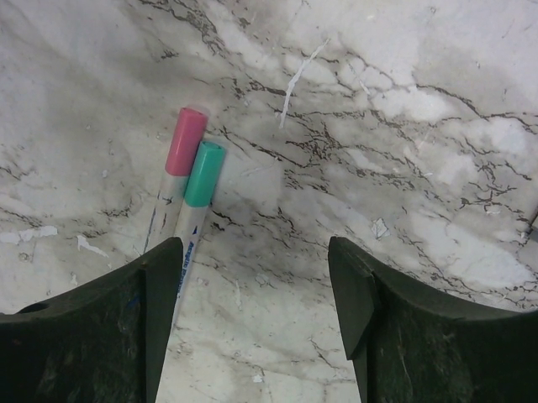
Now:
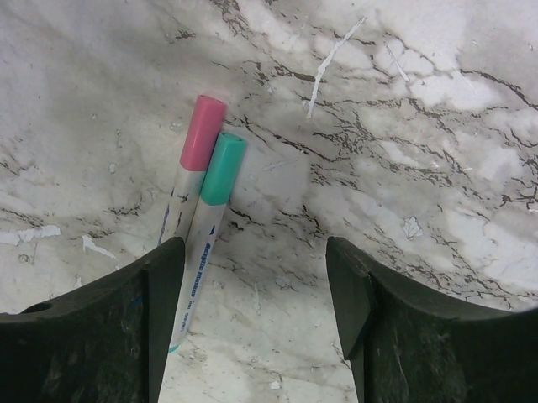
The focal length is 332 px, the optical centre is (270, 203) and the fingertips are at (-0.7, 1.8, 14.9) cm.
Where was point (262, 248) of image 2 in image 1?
[242, 247]
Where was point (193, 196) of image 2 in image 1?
[178, 199]
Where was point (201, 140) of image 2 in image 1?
[183, 148]
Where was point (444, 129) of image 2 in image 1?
[404, 138]
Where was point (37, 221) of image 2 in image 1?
[36, 222]
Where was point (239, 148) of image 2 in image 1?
[218, 155]
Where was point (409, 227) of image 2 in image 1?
[377, 228]
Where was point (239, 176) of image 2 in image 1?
[220, 181]
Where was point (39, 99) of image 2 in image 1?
[39, 111]
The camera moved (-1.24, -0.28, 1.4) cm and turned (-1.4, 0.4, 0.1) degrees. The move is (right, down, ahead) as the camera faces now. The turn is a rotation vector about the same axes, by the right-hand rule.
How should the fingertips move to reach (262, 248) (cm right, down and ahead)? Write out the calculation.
In image 1: (242, 247)
Lens distortion: small
With the camera's turn undone = (242, 247) rotated by (1.4, -0.4, -0.1) degrees = (240, 239)
Shift in x = 240 - 262 = -22 px
Pixels from centre = 240 - 270 = -30 px
Depth = (focal length * move right - pixels from centre * move ahead) / shift = (332 * (-1.24) - (-30) * 1.4) / (-22) = (-411.68 - (-42)) / (-22) = -369.68 / (-22) = 16.8 cm
Right of the camera = (x - centre x) * depth / focal length = (262 - 270) * 16.8 / 332 = -0.4 cm
Down from the camera = (y - centre y) * depth / focal length = (248 - 203) * 16.8 / 332 = 2.3 cm
From the fingertips = (right, down, depth) - fingertips = (-0.4, 2.3, 16.8) - (-0.7, 1.8, 14.9) = (0.3, 0.5, 1.9) cm
Between the fingers? maybe
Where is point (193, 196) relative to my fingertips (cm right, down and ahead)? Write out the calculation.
In image 1: (178, 199)
Lens distortion: small
With the camera's turn undone = (178, 199) rotated by (1.4, -0.4, -0.1) degrees = (175, 191)
Shift in x = 175 - 193 = -18 px
Pixels from centre = 175 - 270 = -95 px
Depth = (focal length * move right - pixels from centre * move ahead) / shift = (332 * (-1.24) - (-95) * 1.4) / (-18) = (-411.68 - (-133)) / (-18) = -278.68 / (-18) = 15.5 cm
Right of the camera = (x - centre x) * depth / focal length = (193 - 270) * 15.5 / 332 = -3.6 cm
Down from the camera = (y - centre y) * depth / focal length = (196 - 203) * 15.5 / 332 = -0.3 cm
From the fingertips = (right, down, depth) - fingertips = (-3.6, -0.3, 15.5) - (-0.7, 1.8, 14.9) = (-2.9, -2.1, 0.6) cm
Between the fingers? no
